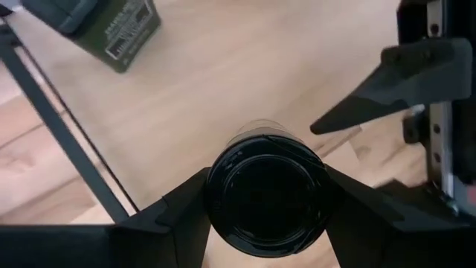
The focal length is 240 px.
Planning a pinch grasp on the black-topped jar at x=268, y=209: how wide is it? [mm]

43 mm

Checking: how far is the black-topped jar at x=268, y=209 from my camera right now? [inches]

3.2 in

